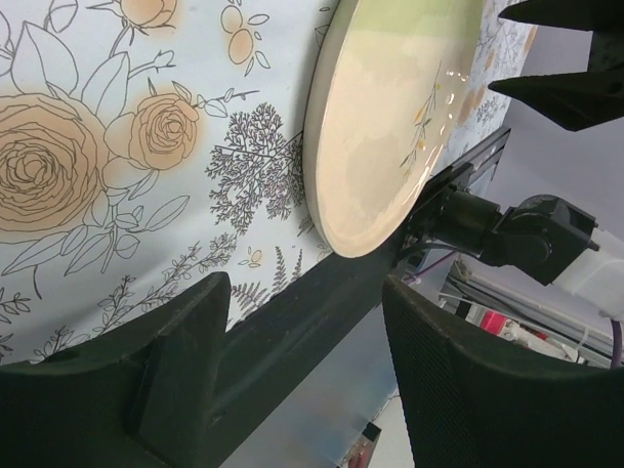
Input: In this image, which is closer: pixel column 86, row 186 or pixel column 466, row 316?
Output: pixel column 86, row 186
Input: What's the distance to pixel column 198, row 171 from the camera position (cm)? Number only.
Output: 15.2
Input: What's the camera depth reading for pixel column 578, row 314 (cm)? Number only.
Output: 69.1
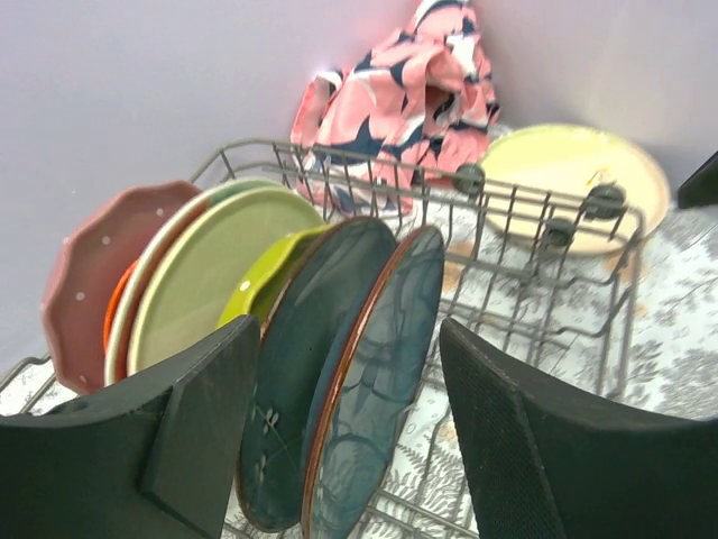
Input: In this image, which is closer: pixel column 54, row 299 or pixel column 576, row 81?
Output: pixel column 54, row 299
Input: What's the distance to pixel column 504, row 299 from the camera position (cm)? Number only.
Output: 43.5
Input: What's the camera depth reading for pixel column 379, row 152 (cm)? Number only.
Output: 50.9
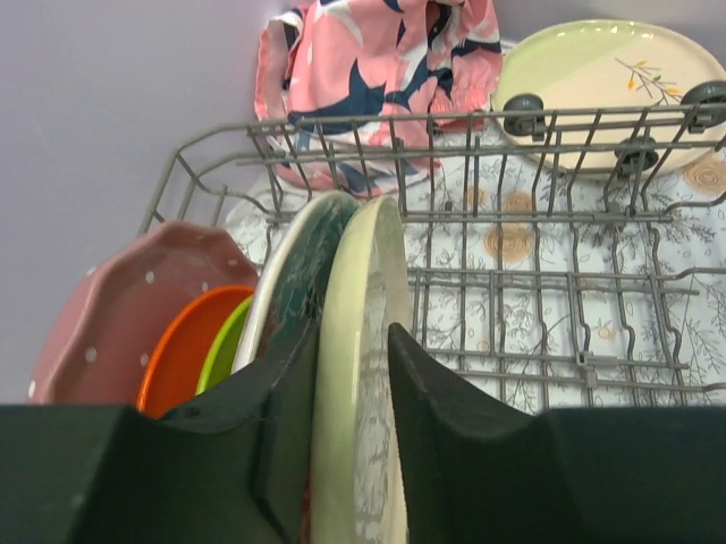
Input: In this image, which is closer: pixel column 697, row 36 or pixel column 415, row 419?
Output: pixel column 415, row 419
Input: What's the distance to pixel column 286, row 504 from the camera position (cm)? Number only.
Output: 8.5
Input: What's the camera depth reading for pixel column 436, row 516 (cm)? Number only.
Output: 6.7
